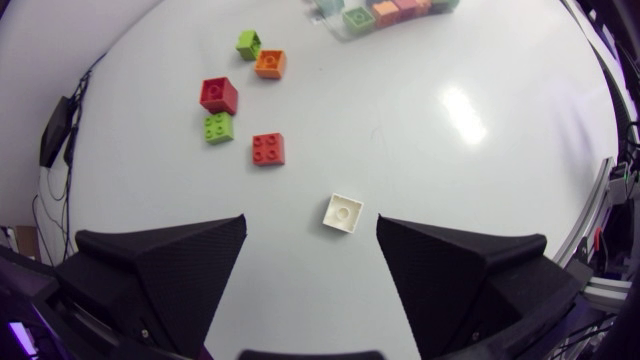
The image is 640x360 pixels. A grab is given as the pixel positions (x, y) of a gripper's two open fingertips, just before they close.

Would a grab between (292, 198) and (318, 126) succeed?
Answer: No

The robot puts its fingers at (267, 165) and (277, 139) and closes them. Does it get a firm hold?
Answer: No

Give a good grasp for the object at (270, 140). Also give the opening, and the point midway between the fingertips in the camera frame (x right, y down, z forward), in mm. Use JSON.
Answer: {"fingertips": [[248, 153], [293, 149]], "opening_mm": 54, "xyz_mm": [-45, -13, 251]}

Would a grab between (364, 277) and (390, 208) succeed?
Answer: No

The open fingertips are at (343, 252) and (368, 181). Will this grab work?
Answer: Yes

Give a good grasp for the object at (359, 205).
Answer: [[318, 204], [367, 220]]

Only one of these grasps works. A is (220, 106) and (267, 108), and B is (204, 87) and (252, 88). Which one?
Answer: B

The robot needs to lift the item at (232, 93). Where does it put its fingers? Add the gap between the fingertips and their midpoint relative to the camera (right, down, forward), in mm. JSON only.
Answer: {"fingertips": [[202, 114], [240, 113]], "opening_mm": 56, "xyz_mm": [-110, -60, 257]}

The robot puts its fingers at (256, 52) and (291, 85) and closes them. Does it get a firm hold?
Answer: No

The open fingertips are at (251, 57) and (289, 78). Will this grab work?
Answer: No

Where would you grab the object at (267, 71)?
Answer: [[259, 93], [285, 45]]

